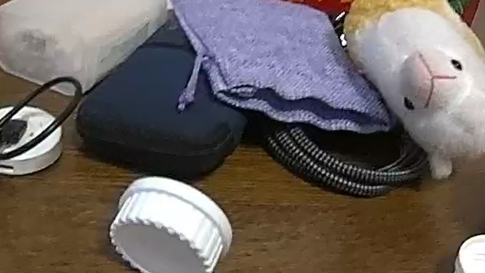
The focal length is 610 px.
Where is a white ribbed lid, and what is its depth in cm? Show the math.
Pixel: (168, 228)
Endpoints: (121, 200), (217, 262)
Apparent size = √((217 − 121)² + (262 − 200)²) = 114 px
Physical size ≈ 3.7 cm
Depth = focal length × physical size ÷ apparent size = 610 × 3.7 ÷ 114 = 19.8 cm
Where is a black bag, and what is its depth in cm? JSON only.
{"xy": [132, 121], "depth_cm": 24.9}
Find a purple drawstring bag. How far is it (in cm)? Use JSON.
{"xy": [276, 59], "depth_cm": 28.2}
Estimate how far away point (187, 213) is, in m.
0.191
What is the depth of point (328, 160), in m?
0.263
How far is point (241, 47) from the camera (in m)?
0.282
